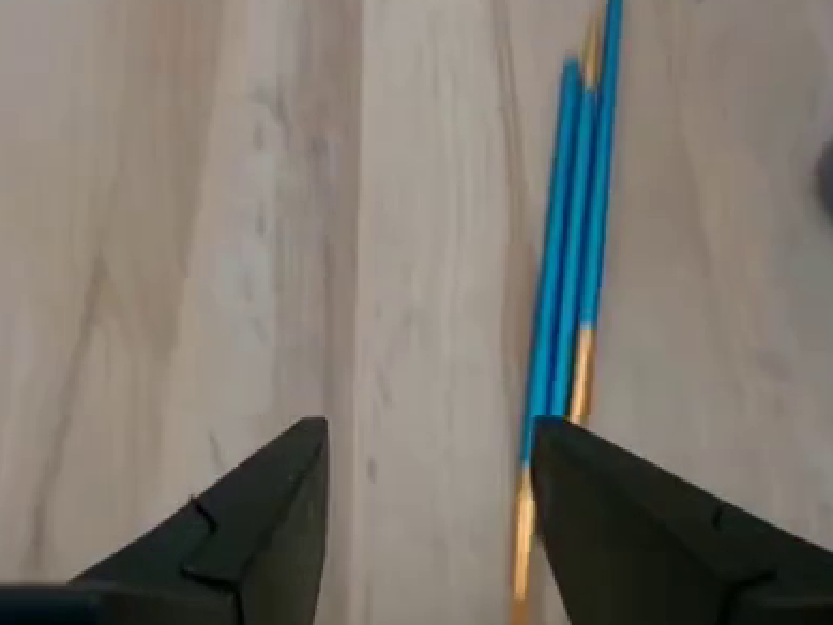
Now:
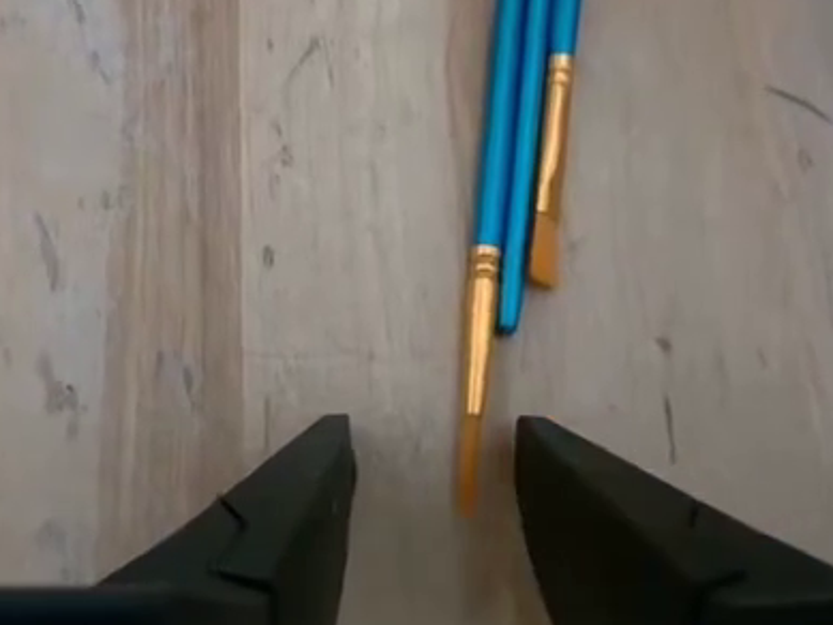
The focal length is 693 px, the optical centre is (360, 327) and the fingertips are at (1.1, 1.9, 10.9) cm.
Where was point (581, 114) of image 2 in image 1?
[602, 377]
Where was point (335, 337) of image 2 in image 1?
[417, 531]
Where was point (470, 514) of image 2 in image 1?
out of view
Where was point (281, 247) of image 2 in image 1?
[381, 462]
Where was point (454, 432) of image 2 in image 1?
[506, 610]
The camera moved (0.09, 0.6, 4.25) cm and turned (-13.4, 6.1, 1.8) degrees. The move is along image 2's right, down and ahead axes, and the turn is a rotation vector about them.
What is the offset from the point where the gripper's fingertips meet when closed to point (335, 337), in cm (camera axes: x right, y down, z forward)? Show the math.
Match in image 1: (417, 531)
Lens distortion: small
Corrected for the turn = (417, 531) rotated by (13.4, -6.1, -1.8) degrees = (346, 362)
Disparity in y = 362 - 337 = 25 px
Pixels from centre = 362 - 327 = 35 px
Depth = (focal length × move down - pixels from centre × move ahead) / disparity = (693 × 0.6 - 35 × 4.25) / 25 = (415.8 - 148.75) / 25 = 267.05 / 25 = 10.7 cm
Right of the camera = (x - centre x) × depth / focal length = (335 - 360) × 10.7 / 693 = -0.4 cm
Down from the camera = (y - centre y) × depth / focal length = (337 - 327) × 10.7 / 693 = 0.2 cm
From the fingertips = (right, down, depth) - fingertips = (-0.4, 0.2, 10.7) - (1.1, 1.9, 10.9) = (-1.5, -1.7, -0.2) cm
If I closed now, would that point be between the fingertips? maybe
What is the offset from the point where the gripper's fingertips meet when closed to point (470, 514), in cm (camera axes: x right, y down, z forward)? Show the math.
Match in image 1: out of view, so can't triangulate
Depth by eye ≈ 9.8 cm
Right of the camera = (x - centre x) × depth / focal length = (470 - 360) × 9.8 / 693 = 1.6 cm
Down from the camera = (y - centre y) × depth / focal length = (514 - 327) × 9.8 / 693 = 2.6 cm
From the fingertips = (right, down, depth) - fingertips = (1.6, 2.6, 9.8) - (1.1, 1.9, 10.9) = (0.5, 0.7, -1.1) cm
If I closed now, would that point be between the fingertips? yes
